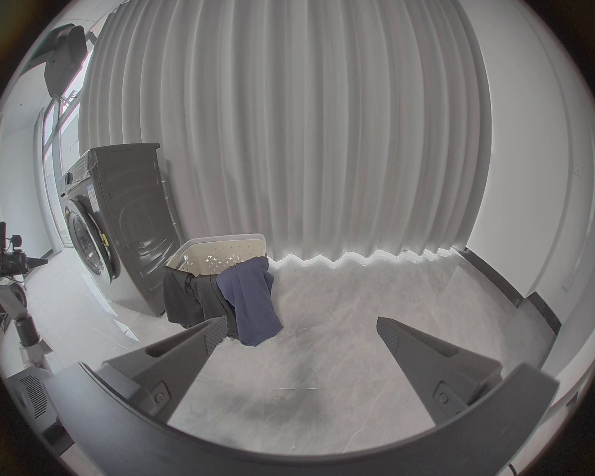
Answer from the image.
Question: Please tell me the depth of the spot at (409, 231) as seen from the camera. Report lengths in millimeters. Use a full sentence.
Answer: In camera coordinates, the spot at (409, 231) has a depth of 1008 mm.

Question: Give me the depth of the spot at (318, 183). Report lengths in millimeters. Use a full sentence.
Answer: Relative to the camera, the spot at (318, 183) sits at a depth of 875 mm.

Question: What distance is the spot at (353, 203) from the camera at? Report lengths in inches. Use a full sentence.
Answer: The camera sees the spot at (353, 203) at a depth of 36.5 in.

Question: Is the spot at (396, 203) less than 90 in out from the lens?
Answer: yes

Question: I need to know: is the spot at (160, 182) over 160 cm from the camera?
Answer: no

